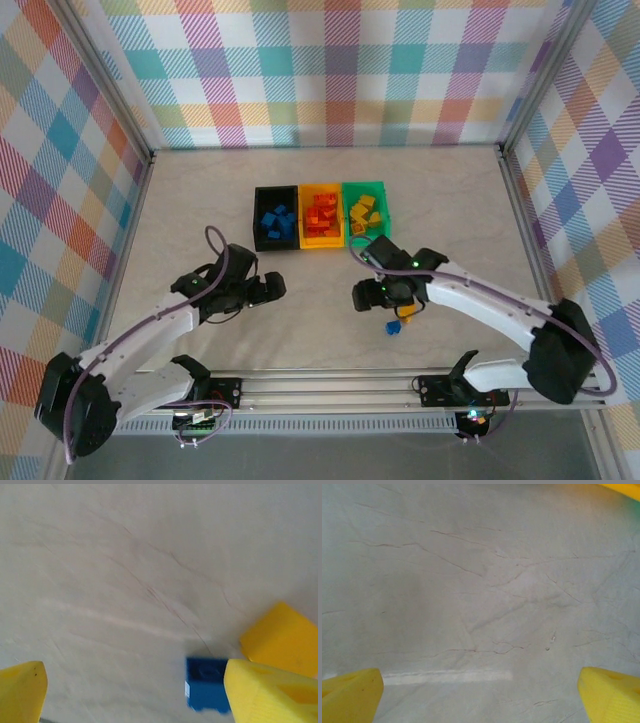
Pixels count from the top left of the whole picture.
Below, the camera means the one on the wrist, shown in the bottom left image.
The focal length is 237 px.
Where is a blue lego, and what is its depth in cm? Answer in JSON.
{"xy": [205, 682], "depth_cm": 15.3}
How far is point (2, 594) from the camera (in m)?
0.198
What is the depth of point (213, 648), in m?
0.174
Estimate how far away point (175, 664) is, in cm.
18.2
